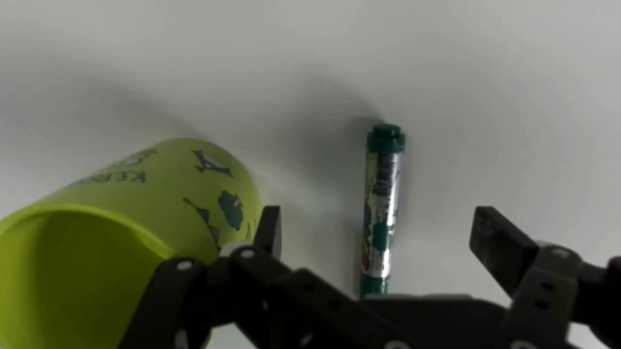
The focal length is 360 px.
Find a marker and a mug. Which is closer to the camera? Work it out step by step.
Marker: at (381, 209), depth ≈ 19.2 cm
Mug: at (160, 194), depth ≈ 14.0 cm
Comparison: 14.0 < 19.2
Closer: mug
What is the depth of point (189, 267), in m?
0.106
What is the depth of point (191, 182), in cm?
15.8
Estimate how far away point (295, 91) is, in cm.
18.7
